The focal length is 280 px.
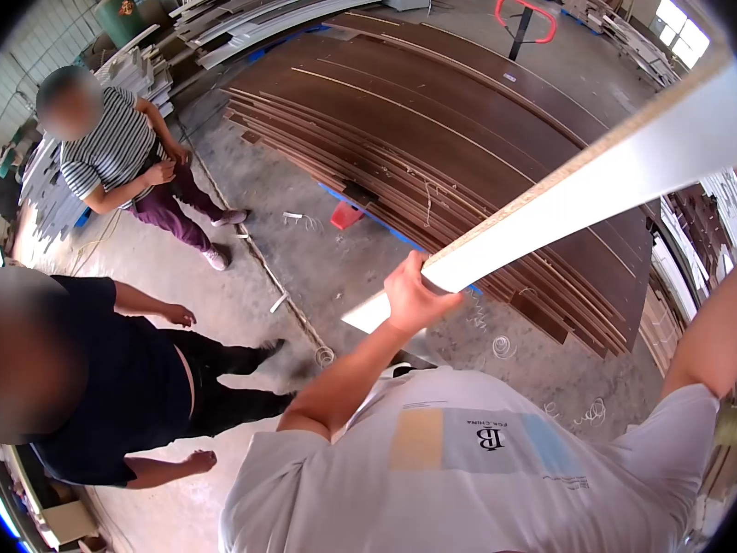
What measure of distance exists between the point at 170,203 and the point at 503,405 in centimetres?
139.6

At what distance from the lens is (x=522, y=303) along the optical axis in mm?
854

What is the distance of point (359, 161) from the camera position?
2.955 feet

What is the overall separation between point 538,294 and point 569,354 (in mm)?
1091

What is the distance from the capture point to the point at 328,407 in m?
0.41

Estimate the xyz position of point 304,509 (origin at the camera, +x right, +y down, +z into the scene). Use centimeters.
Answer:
(-5.3, 19.5, 17.3)

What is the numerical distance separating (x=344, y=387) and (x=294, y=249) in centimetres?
135.7

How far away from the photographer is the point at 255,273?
1617 mm

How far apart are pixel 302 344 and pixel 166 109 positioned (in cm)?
224.0

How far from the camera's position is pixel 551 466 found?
17.4 cm

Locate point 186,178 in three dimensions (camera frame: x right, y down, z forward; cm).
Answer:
(-87.5, -47.6, 110.3)

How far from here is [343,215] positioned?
160.8cm

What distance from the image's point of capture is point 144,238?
1668 mm

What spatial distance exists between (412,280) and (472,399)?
0.19 meters

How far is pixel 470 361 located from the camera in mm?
1474

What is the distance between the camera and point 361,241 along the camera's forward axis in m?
1.67

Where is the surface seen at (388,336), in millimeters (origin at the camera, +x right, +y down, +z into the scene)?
(31, 94, 440)

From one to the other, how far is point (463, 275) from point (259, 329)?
4.743ft
